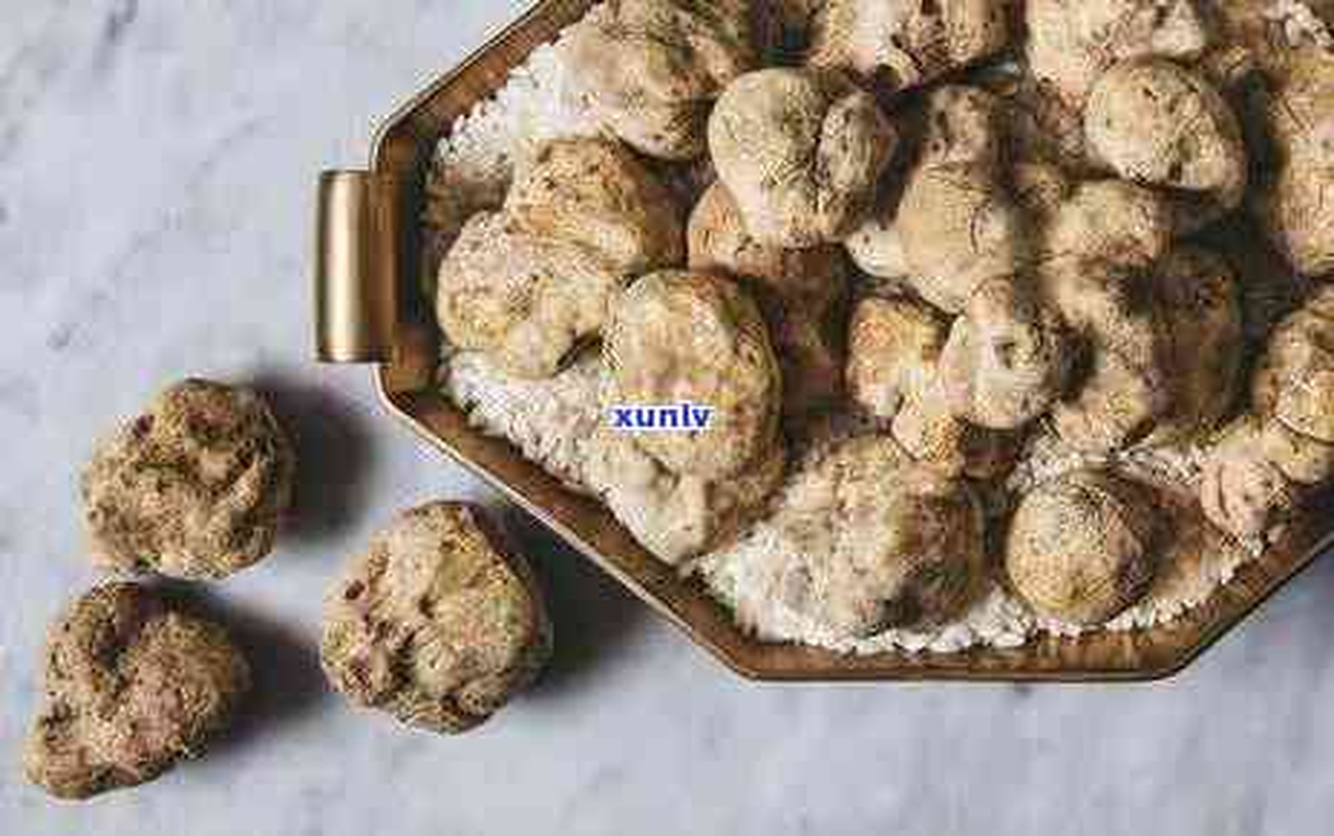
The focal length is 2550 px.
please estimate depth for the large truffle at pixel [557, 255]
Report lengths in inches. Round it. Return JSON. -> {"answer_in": 26}
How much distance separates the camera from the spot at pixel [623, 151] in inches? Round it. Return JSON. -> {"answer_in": 26}
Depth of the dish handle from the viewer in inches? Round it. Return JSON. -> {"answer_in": 26}
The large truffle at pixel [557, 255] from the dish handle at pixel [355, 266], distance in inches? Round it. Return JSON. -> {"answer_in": 2}
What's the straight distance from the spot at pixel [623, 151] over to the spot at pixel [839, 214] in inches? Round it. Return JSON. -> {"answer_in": 3}
